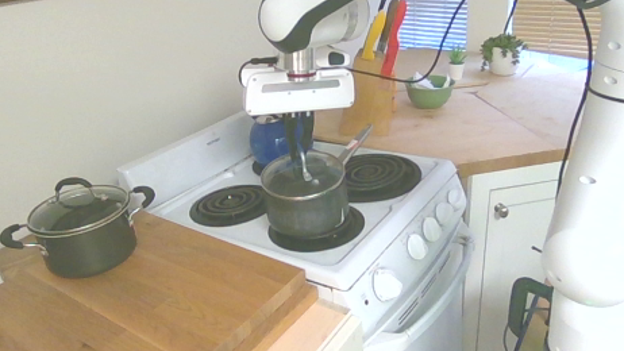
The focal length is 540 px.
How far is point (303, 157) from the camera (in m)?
1.00
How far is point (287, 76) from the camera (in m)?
0.93
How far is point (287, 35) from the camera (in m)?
0.76
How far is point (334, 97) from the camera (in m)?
0.96
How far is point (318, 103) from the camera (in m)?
0.96
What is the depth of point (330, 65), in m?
0.93
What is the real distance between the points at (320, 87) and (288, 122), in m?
0.09
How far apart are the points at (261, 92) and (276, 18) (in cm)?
19.1
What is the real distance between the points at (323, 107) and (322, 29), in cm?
21.0
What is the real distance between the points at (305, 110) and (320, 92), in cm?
4.1
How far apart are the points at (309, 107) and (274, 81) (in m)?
0.08
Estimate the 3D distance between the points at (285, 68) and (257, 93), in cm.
6.6
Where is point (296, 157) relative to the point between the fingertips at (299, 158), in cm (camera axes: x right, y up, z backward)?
-0.5, 0.2, 1.5
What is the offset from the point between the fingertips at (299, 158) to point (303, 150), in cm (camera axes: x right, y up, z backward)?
0.8, 1.5, 1.6
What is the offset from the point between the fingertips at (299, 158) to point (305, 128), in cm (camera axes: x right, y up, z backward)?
1.3, 5.4, 2.9
